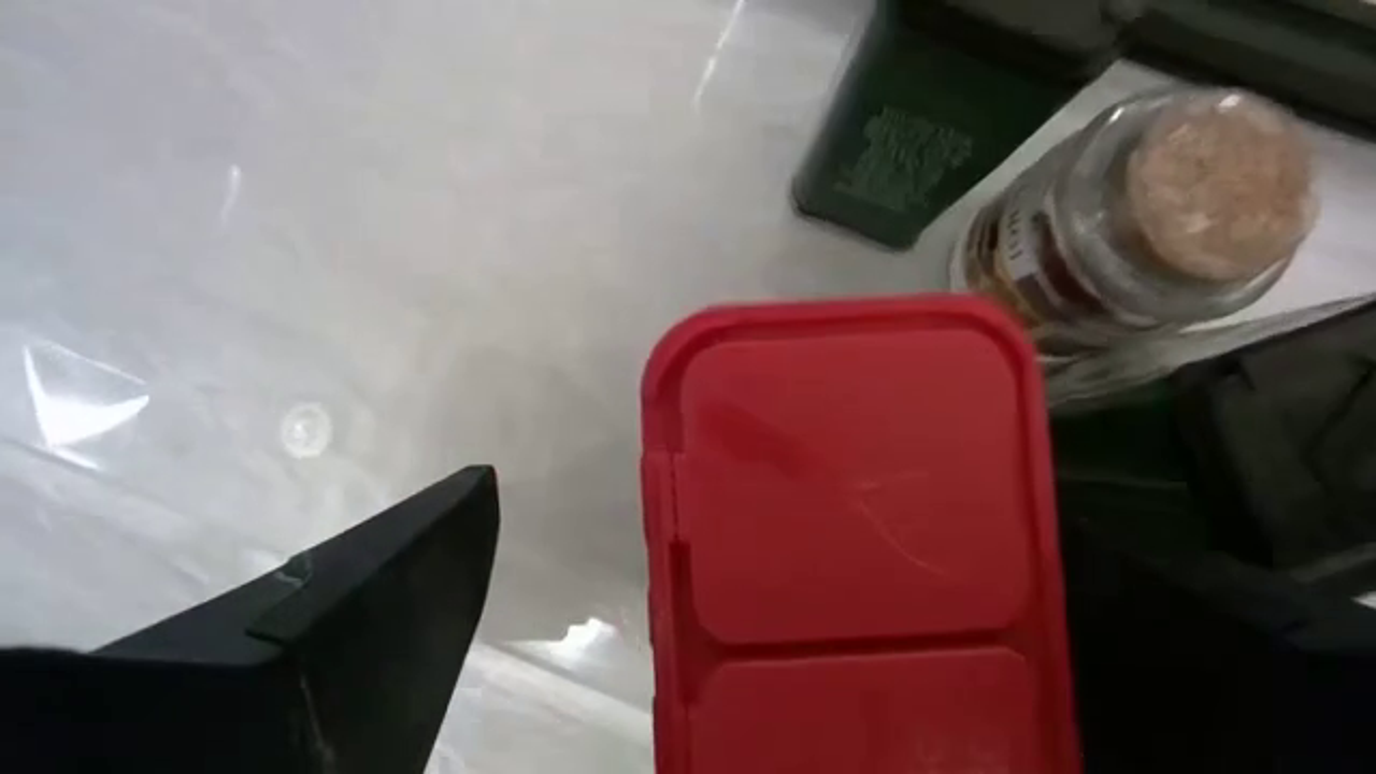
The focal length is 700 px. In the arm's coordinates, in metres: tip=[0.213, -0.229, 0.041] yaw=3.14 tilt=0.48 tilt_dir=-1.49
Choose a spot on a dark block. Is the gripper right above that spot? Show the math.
Dark block: pixel (901, 130)
Spot straight below the gripper: (749, 504)
Error right in the image ≈ 0.026 m
Error up in the image ≈ 0.060 m
Image right, in the arm's axes = (cos(yaw), sin(yaw)) = (cos(3.14), sin(3.14)) = (-1.000, 0.002)
Image up, in the arm's axes = (-sin(yaw), cos(yaw)) = (-0.002, -1.000)
Move = error right * image right + error up * image up = 0.026 * (-1.000, 0.002) + 0.060 * (-0.002, -1.000) = (-0.026, -0.060) m
Goal = tip + move = (0.213, -0.229) + (-0.026, -0.060) = (0.187, -0.289) m
Distance to move = sqrt((-0.026)^2 + (-0.060)^2) = 0.065 m
Lined up (within 0.02 m)? 0.065 >= 0.02, so no
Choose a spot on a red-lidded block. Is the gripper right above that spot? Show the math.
Red-lidded block: pixel (850, 538)
Spot straight below the gripper: (749, 504)
Error right in the image ≈ 0.008 m
Error up in the image ≈ -0.002 m
Image right, in the arm's axes = (cos(yaw), sin(yaw)) = (cos(3.14), sin(3.14)) = (-1.000, 0.002)
Image up, in the arm's axes = (-sin(yaw), cos(yaw)) = (-0.002, -1.000)
Move = error right * image right + error up * image up = 0.008 * (-1.000, 0.002) + (-0.002) * (-0.002, -1.000) = (-0.008, 0.002) m
Goal = tip + move = (0.213, -0.229) + (-0.008, 0.002) = (0.205, -0.227) m
Distance to move = sqrt((-0.008)^2 + 0.002^2) = 0.008 m
Lined up (within 0.02 m)? 0.008 < 0.02, so yes
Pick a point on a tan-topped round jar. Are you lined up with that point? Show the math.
Tan-topped round jar: pixel (1172, 207)
Spot straight below the gripper: (749, 504)
Error right in the image ≈ 0.065 m
Error up in the image ≈ 0.044 m
Image right, in the arm's axes = (cos(yaw), sin(yaw)) = (cos(3.14), sin(3.14)) = (-1.000, 0.002)
Image up, in the arm's axes = (-sin(yaw), cos(yaw)) = (-0.002, -1.000)
Move = error right * image right + error up * image up = 0.065 * (-1.000, 0.002) + 0.044 * (-0.002, -1.000) = (-0.065, -0.044) m
Goal = tip + move = (0.213, -0.229) + (-0.065, -0.044) = (0.148, -0.273) m
Distance to move = sqrt((-0.065)^2 + (-0.044)^2) = 0.078 m
Lined up (within 0.02 m)? 0.078 >= 0.02, so no
